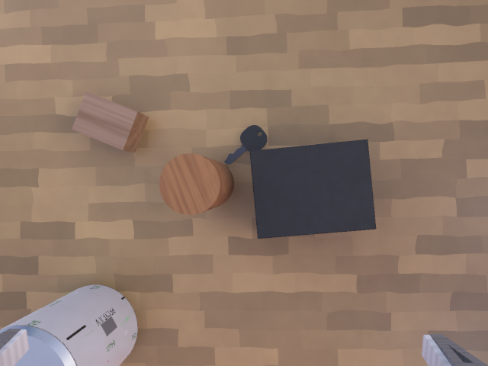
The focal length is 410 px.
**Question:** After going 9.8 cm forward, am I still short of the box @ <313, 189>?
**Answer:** Yes

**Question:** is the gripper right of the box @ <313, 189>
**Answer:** No

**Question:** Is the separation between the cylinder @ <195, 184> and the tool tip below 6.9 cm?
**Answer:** No

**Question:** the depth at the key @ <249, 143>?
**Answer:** 34.5 cm

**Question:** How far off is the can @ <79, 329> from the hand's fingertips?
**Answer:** 20.6 cm

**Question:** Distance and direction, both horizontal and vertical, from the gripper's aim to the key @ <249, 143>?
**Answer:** Right: 0.0 cm, then up: 2.4 cm

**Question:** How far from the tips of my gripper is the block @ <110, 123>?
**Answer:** 26.2 cm

